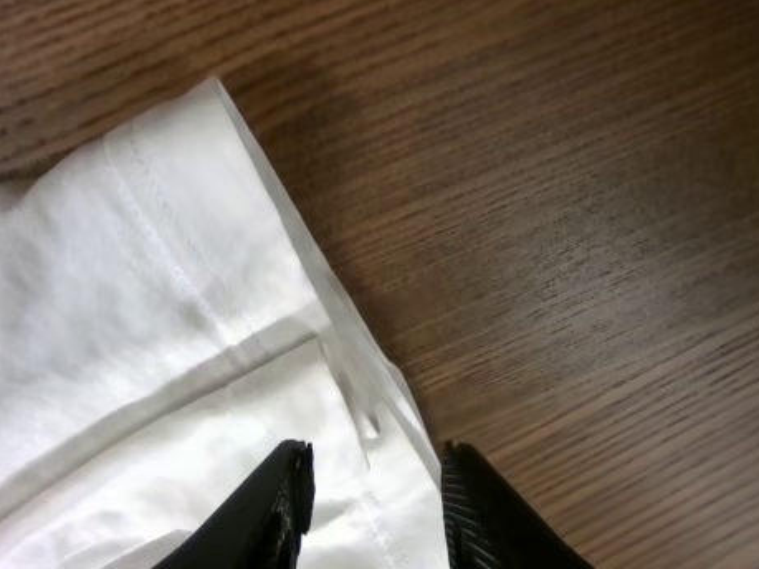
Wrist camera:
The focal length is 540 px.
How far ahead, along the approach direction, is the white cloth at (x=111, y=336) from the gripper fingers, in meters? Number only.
0.045

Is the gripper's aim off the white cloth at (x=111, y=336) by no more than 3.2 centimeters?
No.

